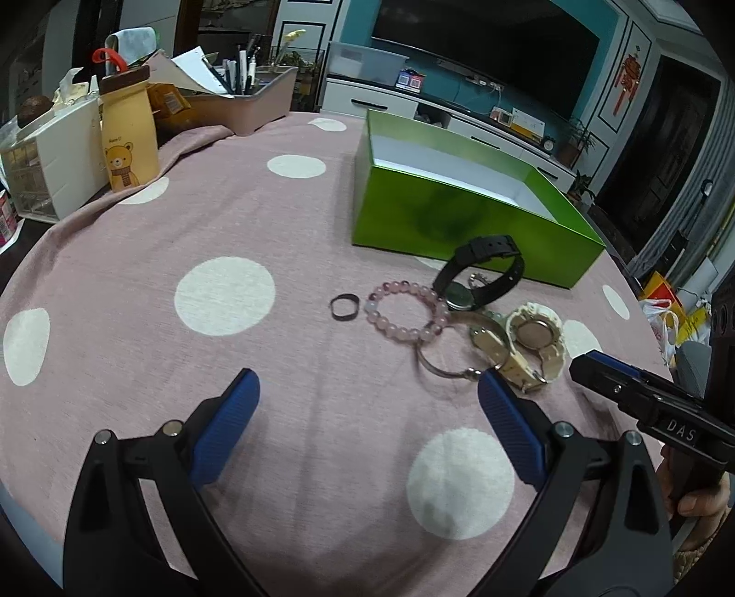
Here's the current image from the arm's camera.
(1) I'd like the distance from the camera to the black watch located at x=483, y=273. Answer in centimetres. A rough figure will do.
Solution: Its depth is about 25 centimetres.
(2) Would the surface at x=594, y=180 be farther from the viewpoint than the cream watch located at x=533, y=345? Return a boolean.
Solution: true
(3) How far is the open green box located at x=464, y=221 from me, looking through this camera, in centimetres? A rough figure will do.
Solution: 21 centimetres.
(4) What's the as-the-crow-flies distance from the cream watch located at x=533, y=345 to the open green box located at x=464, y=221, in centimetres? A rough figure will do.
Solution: Close to 12 centimetres.
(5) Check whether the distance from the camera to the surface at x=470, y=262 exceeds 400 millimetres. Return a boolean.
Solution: false
